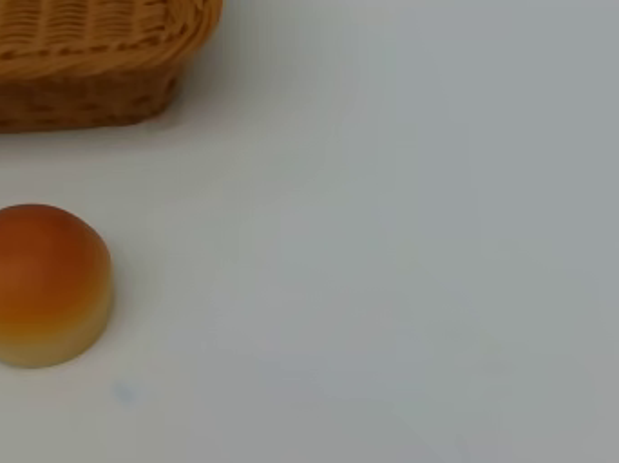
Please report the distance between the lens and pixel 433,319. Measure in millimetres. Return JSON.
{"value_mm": 459}
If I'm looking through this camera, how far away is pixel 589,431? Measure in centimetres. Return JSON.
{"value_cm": 42.1}
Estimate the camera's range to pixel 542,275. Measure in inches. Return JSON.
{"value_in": 18.5}
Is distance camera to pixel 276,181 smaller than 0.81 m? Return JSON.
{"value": true}
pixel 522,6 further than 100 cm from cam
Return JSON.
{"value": false}
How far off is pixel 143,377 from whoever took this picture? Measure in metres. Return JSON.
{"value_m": 0.447}
